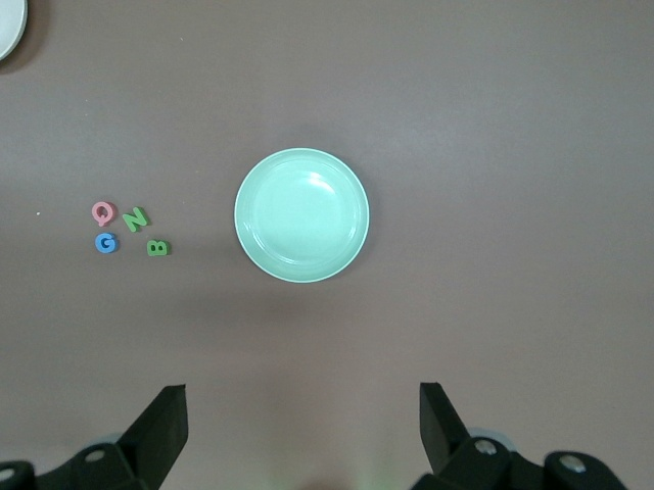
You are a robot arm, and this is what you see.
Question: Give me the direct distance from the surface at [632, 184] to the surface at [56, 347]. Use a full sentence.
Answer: The vector from the surface at [632, 184] to the surface at [56, 347] has a length of 94.7 centimetres.

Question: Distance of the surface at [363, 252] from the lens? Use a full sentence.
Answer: The z-distance from the camera to the surface at [363, 252] is 61.3 centimetres.

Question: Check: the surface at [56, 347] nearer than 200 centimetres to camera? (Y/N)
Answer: Y

